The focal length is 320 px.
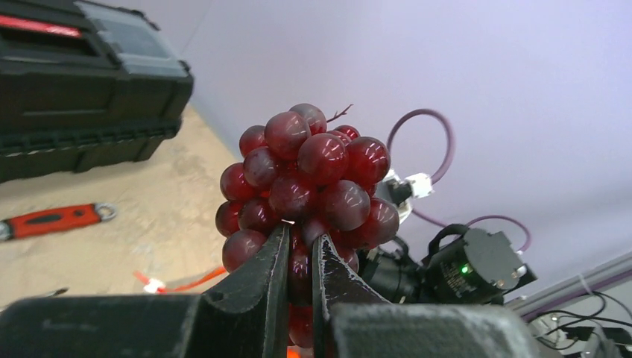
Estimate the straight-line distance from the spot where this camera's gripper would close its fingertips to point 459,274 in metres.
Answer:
0.180

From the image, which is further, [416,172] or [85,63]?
[416,172]

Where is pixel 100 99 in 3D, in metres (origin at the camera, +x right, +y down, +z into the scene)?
(-0.293, -0.108, 0.425)

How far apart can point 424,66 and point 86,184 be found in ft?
2.154

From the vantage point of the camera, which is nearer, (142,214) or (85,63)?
(85,63)

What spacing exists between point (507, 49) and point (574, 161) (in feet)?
0.808

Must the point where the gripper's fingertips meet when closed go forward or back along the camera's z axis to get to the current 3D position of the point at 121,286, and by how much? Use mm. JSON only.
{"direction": "forward", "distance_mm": 314}

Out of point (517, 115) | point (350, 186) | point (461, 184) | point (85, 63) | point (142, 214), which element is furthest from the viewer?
point (461, 184)

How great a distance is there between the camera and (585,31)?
54.3cm

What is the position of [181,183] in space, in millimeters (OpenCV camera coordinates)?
(-285, 6, 659)

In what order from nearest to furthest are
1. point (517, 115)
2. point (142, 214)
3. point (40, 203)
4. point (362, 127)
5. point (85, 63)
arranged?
point (85, 63) → point (40, 203) → point (142, 214) → point (517, 115) → point (362, 127)

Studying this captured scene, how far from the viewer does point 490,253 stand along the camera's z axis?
27.4cm

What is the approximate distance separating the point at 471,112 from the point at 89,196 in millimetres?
708

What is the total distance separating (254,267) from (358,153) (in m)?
0.062

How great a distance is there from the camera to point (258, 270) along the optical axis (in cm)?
9.2

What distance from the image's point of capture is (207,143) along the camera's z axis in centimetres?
79.2

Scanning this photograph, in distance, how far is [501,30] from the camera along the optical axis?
58.6cm

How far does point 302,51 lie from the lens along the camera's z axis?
0.747 meters

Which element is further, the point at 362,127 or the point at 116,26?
the point at 362,127

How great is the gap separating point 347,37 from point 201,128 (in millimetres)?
417

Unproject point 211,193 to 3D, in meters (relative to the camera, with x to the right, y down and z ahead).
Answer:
(-0.237, 0.029, 0.698)

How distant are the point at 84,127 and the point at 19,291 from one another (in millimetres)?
217

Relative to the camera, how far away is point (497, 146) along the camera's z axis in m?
0.644

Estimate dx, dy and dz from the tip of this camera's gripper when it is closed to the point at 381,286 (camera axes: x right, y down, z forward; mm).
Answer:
(63, 72, 146)

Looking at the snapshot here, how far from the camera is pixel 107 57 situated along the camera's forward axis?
437 mm

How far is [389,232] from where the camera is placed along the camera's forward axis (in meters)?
0.136

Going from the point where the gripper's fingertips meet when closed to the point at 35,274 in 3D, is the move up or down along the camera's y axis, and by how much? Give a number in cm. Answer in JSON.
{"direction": "down", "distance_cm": 9.6}
